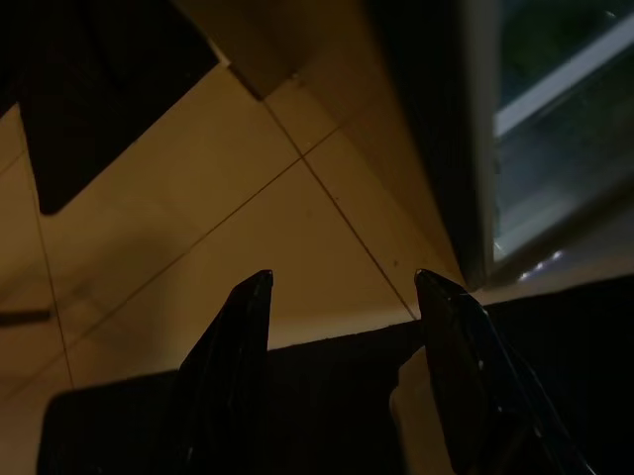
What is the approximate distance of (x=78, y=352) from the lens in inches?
32.17

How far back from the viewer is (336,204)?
2.185ft

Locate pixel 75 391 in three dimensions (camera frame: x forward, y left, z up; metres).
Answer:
(0.787, 0.486, -0.304)

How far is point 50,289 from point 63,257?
0.250ft

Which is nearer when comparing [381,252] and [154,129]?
[381,252]

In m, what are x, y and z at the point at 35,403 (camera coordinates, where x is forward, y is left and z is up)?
(0.826, 0.594, -0.343)

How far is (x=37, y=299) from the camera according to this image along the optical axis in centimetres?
91.0

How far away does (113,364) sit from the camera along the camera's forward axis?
778 mm

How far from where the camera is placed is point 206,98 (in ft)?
2.77

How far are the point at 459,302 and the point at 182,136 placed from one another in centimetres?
85.6

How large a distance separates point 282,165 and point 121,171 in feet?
1.35

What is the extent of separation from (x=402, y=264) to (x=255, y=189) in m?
0.32

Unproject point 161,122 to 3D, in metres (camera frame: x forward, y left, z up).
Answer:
(0.881, 0.353, 0.253)

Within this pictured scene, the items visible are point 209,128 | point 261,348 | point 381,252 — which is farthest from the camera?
point 209,128

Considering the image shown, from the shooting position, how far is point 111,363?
78.1cm

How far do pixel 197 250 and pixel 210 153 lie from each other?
0.649 ft

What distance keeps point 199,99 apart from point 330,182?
0.38 meters

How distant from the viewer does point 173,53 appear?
933 mm

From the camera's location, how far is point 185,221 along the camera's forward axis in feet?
2.61

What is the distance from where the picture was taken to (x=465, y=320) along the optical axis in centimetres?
8.0

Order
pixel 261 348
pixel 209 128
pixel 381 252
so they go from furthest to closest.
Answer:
1. pixel 209 128
2. pixel 381 252
3. pixel 261 348

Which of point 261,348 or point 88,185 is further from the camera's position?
point 88,185
